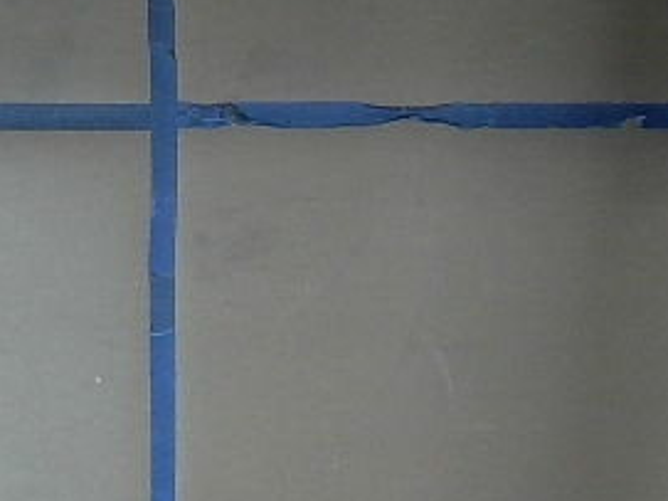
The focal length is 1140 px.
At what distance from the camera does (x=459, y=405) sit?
45.7 centimetres

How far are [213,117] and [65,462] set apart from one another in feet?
0.489

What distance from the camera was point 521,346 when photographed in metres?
0.455

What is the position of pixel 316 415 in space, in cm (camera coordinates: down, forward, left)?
(6.6, 45.2, 0.7)

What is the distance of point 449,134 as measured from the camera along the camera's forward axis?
438 mm

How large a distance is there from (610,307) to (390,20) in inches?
5.51

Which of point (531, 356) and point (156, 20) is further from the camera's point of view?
point (531, 356)

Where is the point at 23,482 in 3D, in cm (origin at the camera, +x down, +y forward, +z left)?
(9.3, 44.4, 12.4)

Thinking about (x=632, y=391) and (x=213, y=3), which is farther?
(x=632, y=391)

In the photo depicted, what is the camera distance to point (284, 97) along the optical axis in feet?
1.406

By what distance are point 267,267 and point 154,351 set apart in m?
0.055

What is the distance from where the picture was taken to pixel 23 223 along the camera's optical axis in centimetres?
42.6

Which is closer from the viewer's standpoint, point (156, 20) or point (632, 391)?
point (156, 20)

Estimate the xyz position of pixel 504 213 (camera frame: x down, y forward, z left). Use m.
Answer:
(-0.014, 0.445, -0.064)

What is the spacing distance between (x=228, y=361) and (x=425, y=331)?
0.255 feet

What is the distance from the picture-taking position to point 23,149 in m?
0.421

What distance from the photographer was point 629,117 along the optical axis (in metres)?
0.444

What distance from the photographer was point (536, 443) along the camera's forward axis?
0.463 meters

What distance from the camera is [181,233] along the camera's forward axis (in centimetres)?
43.3

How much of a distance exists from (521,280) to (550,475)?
0.267 feet

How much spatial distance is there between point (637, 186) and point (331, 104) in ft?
0.396
